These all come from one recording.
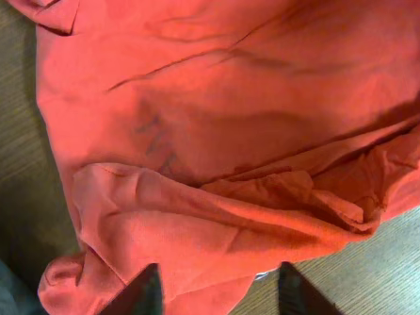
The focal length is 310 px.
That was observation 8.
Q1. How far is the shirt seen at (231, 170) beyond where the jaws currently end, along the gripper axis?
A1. Roughly 14.0 cm.

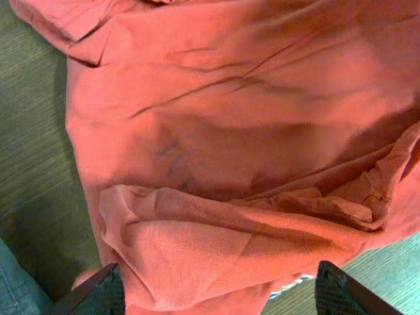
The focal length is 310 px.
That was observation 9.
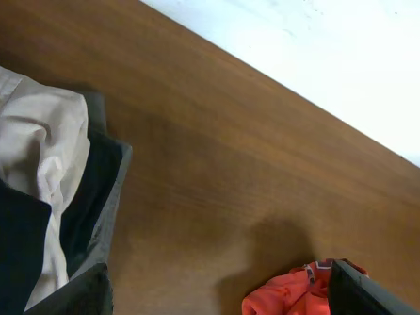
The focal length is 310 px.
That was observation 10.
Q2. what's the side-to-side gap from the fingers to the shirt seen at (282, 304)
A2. It comes to 7.9 cm to the right.

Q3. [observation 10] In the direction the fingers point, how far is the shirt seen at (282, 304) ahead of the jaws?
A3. 21.1 cm or so.

